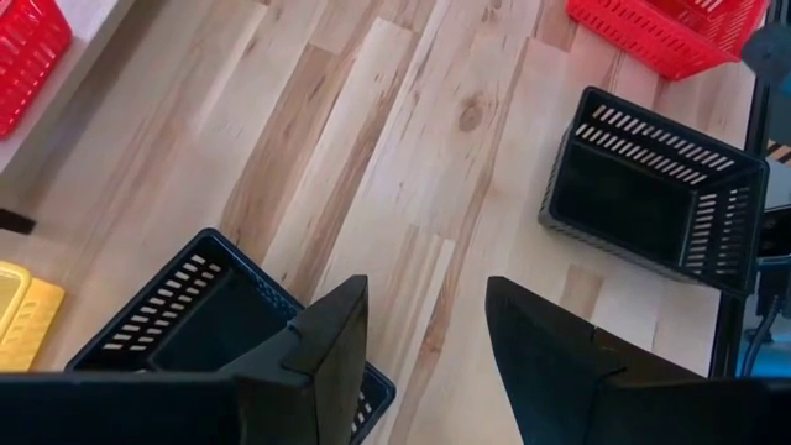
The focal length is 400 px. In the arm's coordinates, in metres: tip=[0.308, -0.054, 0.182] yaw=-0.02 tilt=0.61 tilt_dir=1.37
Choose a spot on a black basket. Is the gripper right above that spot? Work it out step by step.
Black basket: pixel (658, 190)
Spot straight below the gripper: (382, 316)
Offset right in the picture ≈ 0.244 m
Offset up in the picture ≈ 0.107 m
Picture right, in the arm's axes = (cos(yaw), sin(yaw)) = (cos(-0.02), sin(-0.02)) = (1.000, -0.020)
Picture up, in the arm's axes = (-sin(yaw), cos(yaw)) = (0.020, 1.000)
Move = offset right × picture right + offset up × picture up = 0.244 × (1.000, -0.020) + 0.107 × (0.020, 1.000) = (0.246, 0.102) m
Target = tip + move = (0.308, -0.054) + (0.246, 0.102) = (0.554, 0.048) m
Length of the move = √(0.246² + 0.102²) = 0.266 m
Lined up (within 0.02 m)? 0.266 ≥ 0.02, so no
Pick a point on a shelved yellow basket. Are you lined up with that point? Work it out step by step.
Shelved yellow basket: pixel (31, 297)
Spot straight below the gripper: (382, 316)
Offset right in the picture ≈ -0.213 m
Offset up in the picture ≈ 0.010 m
Picture right, in the arm's axes = (cos(yaw), sin(yaw)) = (cos(-0.02), sin(-0.02)) = (1.000, -0.020)
Picture up, in the arm's axes = (-sin(yaw), cos(yaw)) = (0.020, 1.000)
Move = offset right × picture right + offset up × picture up = -0.213 × (1.000, -0.020) + 0.010 × (0.020, 1.000) = (-0.213, 0.014) m
Target = tip + move = (0.308, -0.054) + (-0.213, 0.014) = (0.095, -0.040) m
Length of the move = √((-0.213)² + 0.014²) = 0.213 m
Lined up (within 0.02 m)? 0.213 ≥ 0.02, so no
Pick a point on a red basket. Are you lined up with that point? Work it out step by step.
Red basket: pixel (685, 35)
Spot straight below the gripper: (382, 316)
Offset right in the picture ≈ 0.244 m
Offset up in the picture ≈ 0.222 m
Picture right, in the arm's axes = (cos(yaw), sin(yaw)) = (cos(-0.02), sin(-0.02)) = (1.000, -0.020)
Picture up, in the arm's axes = (-sin(yaw), cos(yaw)) = (0.020, 1.000)
Move = offset right × picture right + offset up × picture up = 0.244 × (1.000, -0.020) + 0.222 × (0.020, 1.000) = (0.248, 0.217) m
Target = tip + move = (0.308, -0.054) + (0.248, 0.217) = (0.556, 0.163) m
Length of the move = √(0.248² + 0.217²) = 0.330 m
Lined up (within 0.02 m)? 0.330 ≥ 0.02, so no
